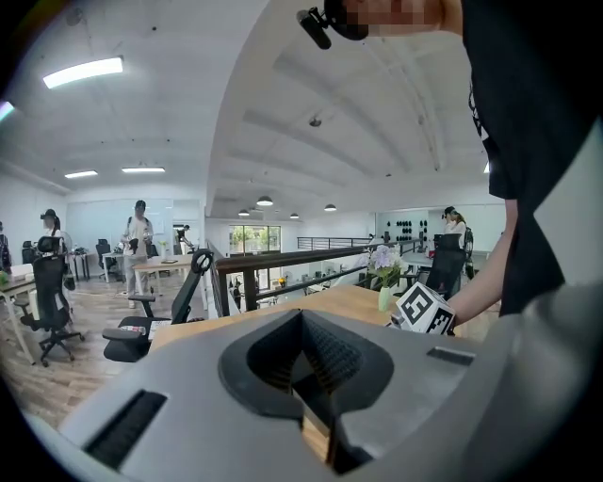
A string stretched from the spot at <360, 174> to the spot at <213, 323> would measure 6.52 meters.
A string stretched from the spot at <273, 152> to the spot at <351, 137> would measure 2.32 meters.
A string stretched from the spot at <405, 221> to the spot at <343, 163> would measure 4.14 meters.
